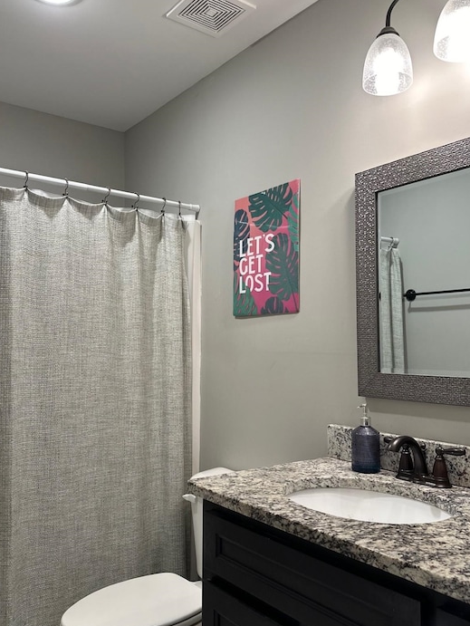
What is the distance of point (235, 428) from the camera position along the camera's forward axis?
2270mm

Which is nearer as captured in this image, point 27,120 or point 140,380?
point 140,380

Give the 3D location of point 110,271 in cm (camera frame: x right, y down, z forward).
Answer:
(-51, -17, 230)

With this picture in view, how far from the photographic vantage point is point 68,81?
8.62 ft

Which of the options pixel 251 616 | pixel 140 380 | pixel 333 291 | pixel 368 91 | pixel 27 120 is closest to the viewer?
pixel 251 616

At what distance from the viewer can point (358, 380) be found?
1740 mm

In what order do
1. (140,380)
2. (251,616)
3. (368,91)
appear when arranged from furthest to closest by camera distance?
1. (140,380)
2. (368,91)
3. (251,616)

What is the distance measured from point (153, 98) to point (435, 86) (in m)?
1.62

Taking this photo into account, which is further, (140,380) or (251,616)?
(140,380)

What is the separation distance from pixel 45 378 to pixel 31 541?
599 mm

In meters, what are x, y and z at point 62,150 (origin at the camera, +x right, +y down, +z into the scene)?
(-0.93, -0.87, 3.02)

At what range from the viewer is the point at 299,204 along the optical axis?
2010 millimetres

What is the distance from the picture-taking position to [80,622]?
165 centimetres

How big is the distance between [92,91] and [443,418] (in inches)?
87.5

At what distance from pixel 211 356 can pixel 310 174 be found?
0.92 m

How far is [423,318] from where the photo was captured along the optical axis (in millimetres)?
1568

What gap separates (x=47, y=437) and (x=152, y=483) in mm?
503

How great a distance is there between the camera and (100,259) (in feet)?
7.48

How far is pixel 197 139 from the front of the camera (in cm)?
260

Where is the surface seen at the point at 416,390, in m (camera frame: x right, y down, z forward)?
(0.52, 0.22, 1.56)

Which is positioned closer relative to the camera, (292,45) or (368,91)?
(368,91)

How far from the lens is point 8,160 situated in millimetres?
2841

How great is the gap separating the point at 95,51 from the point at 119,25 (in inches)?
9.3
